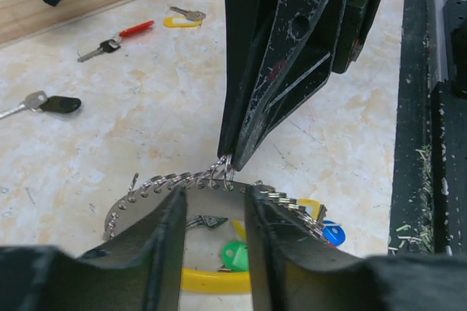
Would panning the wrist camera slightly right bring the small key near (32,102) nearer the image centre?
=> no
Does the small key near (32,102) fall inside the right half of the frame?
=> no
